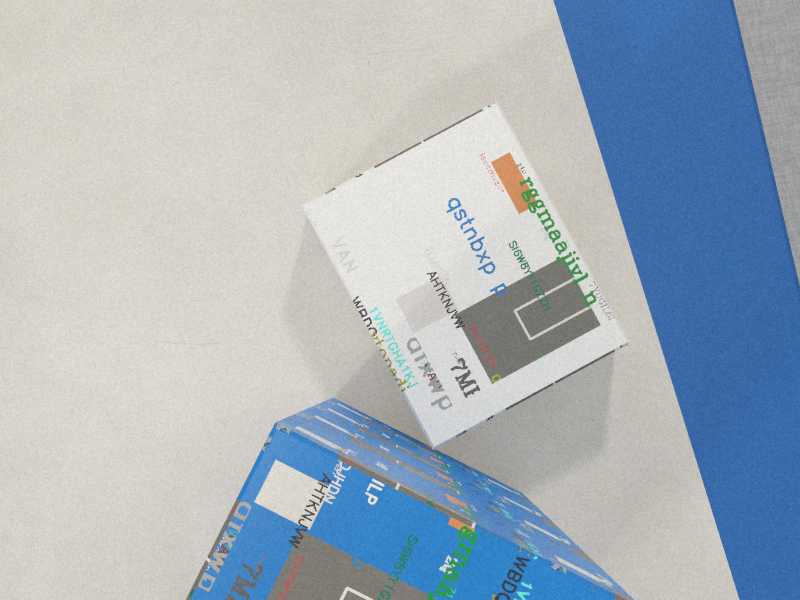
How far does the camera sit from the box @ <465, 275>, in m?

About 0.38 m

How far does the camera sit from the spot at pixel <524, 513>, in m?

About 0.30 m

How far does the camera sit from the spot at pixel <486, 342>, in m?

About 0.38 m

